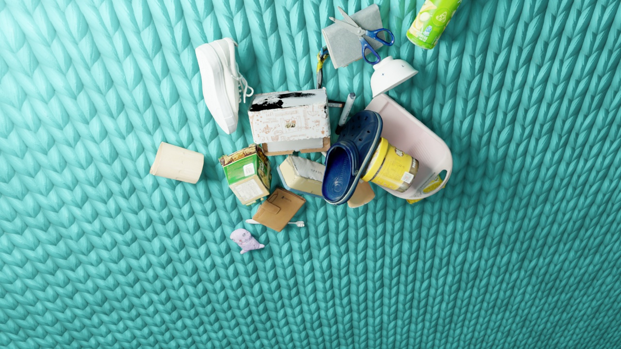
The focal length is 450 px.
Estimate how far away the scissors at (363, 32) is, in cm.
95.4
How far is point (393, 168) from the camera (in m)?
1.06
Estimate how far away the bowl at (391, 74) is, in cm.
103.4
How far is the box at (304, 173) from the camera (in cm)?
117.5
